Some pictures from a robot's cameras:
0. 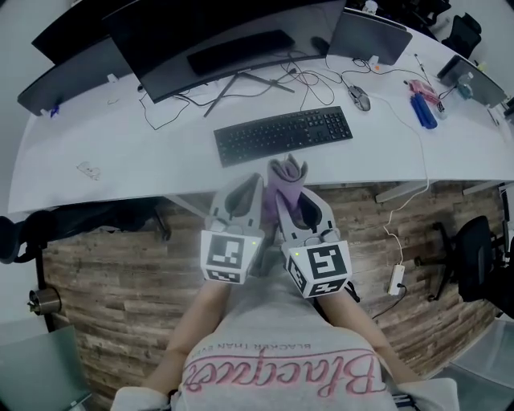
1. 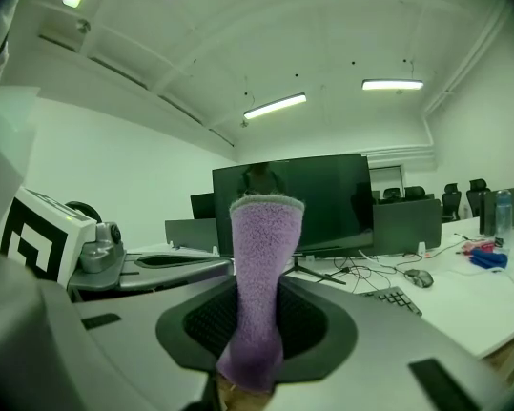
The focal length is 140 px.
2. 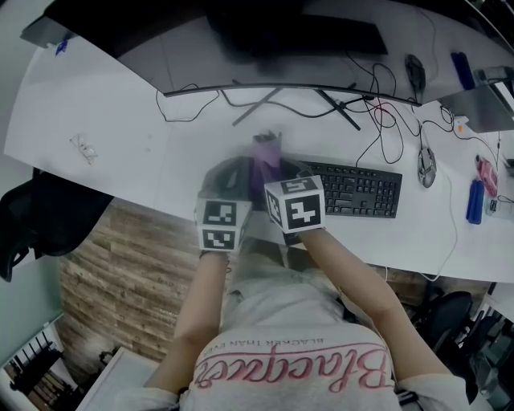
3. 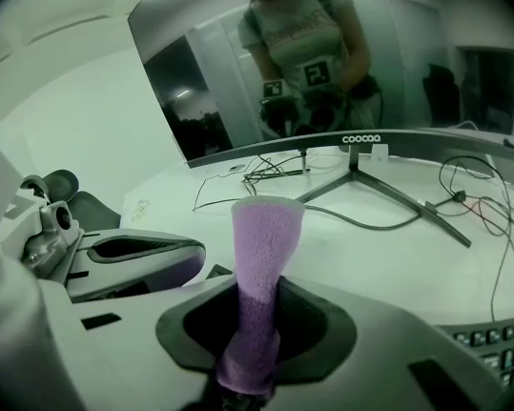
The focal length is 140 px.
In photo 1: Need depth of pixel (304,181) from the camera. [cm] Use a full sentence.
Measured from the camera, pixel (304,181) is 50.7 cm away.
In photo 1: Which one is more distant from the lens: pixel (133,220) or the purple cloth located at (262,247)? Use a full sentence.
Of pixel (133,220) and the purple cloth located at (262,247), the one with the larger depth is pixel (133,220).
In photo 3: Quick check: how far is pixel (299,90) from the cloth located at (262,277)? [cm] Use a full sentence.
Measured in 3D, the distance from pixel (299,90) to the cloth located at (262,277) is 18.7 cm.
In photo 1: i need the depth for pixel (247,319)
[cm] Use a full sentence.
Looking through the camera, pixel (247,319) is about 8.5 cm away.
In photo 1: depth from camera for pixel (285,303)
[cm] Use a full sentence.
The depth of pixel (285,303) is 8.1 cm.
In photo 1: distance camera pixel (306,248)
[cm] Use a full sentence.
The distance between the camera and pixel (306,248) comes out to 50.8 cm.
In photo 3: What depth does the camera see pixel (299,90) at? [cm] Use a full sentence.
The camera sees pixel (299,90) at a depth of 13.2 cm.
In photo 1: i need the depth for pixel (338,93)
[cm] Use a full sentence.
The depth of pixel (338,93) is 242.7 cm.
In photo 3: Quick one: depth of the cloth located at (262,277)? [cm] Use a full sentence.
Seen from the camera, the cloth located at (262,277) lies at a depth of 8.5 cm.
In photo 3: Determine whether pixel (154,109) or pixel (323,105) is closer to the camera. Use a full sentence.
Measured from the camera, the closer of pixel (154,109) and pixel (323,105) is pixel (323,105).
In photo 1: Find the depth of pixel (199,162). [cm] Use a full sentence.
Relative to the camera, pixel (199,162) sits at a depth of 302.5 cm.
